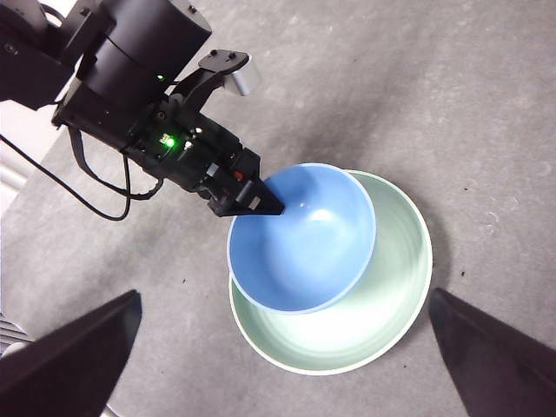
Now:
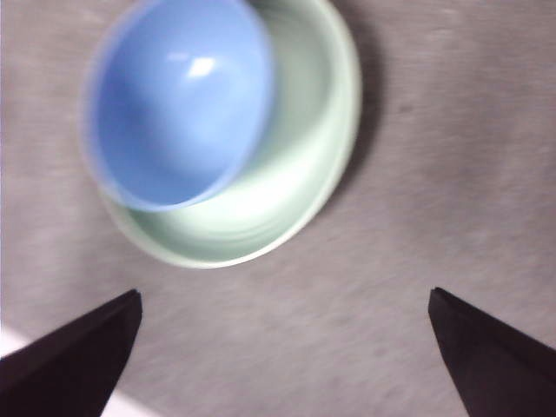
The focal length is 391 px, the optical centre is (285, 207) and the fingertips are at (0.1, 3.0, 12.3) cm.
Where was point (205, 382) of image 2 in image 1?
out of view
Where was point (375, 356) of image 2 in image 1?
out of view
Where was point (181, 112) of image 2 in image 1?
[297, 246]
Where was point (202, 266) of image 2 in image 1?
[292, 369]
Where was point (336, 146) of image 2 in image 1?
[418, 295]
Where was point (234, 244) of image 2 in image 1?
[320, 361]
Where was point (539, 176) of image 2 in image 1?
out of view
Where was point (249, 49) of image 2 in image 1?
[358, 213]
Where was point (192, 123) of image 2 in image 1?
[304, 256]
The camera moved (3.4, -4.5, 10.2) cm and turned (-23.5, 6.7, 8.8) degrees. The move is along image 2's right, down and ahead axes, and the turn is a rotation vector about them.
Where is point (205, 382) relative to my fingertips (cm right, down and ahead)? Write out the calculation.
In image 1: out of view, so can't triangulate
Estimated depth: about 28.5 cm
Right of the camera = (x - centre x) * depth / focal length = (205 - 285) * 28.5 / 391 = -5.8 cm
Down from the camera = (y - centre y) * depth / focal length = (382 - 207) * 28.5 / 391 = 12.8 cm
Offset = (right, down, depth) - fingertips = (-5.8, 12.8, 28.5) - (0.1, 3.0, 12.3) = (-5.9, 9.8, 16.2) cm
Between the fingers? no
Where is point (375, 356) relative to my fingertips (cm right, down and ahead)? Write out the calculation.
In image 1: out of view, so can't triangulate
Estimated depth: about 24.2 cm
Right of the camera = (x - centre x) * depth / focal length = (375 - 285) * 24.2 / 391 = 5.6 cm
Down from the camera = (y - centre y) * depth / focal length = (356 - 207) * 24.2 / 391 = 9.2 cm
Offset = (right, down, depth) - fingertips = (5.6, 9.2, 24.2) - (0.1, 3.0, 12.3) = (5.5, 6.2, 11.9) cm
Between the fingers? no
